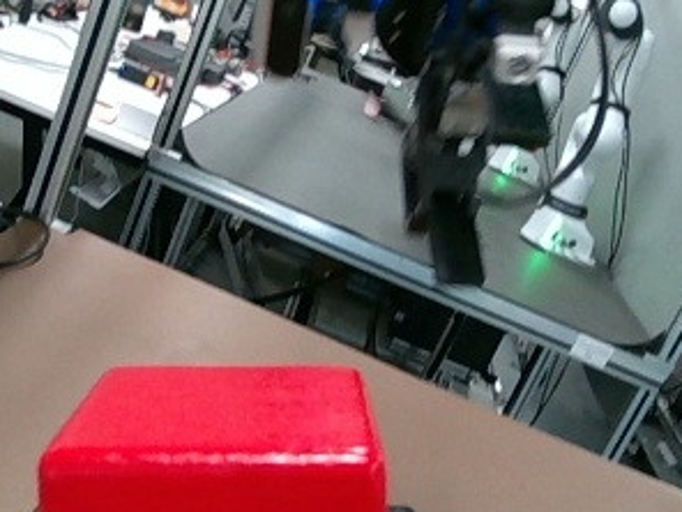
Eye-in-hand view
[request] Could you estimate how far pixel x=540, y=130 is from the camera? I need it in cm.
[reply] approx. 42.7 cm
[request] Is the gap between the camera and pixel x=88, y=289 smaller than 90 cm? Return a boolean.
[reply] false
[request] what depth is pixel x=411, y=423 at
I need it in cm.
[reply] approx. 119.0 cm
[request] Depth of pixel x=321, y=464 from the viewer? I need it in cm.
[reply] approx. 12.0 cm
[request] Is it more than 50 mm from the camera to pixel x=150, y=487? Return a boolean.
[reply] true
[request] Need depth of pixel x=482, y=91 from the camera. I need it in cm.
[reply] approx. 41.4 cm
